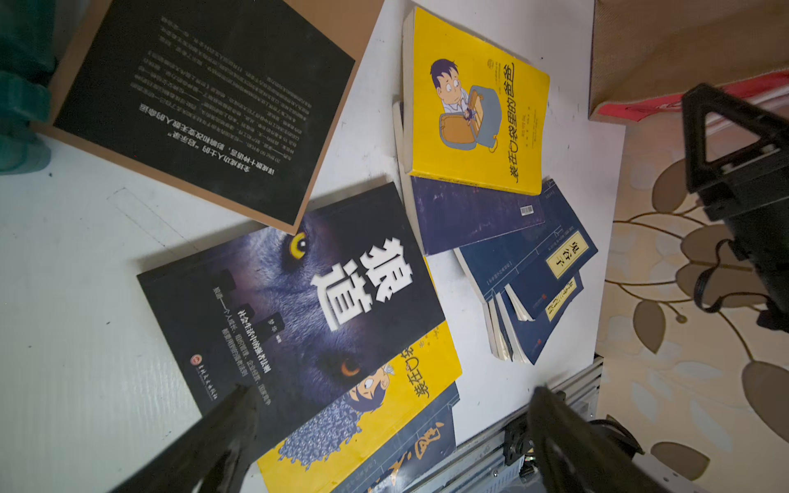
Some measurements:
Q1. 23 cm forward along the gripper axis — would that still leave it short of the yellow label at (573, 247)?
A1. Yes.

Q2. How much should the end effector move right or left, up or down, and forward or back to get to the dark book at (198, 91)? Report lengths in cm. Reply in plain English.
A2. Approximately 12.8 cm left, 9.1 cm up and 14.2 cm forward.

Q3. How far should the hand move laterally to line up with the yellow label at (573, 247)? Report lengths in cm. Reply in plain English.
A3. Something like 27.7 cm right.

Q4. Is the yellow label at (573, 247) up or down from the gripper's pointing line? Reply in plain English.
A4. In the end effector's frame, the vertical direction toward the yellow label at (573, 247) is down.

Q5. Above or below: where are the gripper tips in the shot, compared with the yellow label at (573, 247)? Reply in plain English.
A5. The gripper tips appear below the yellow label at (573, 247) in the shot.

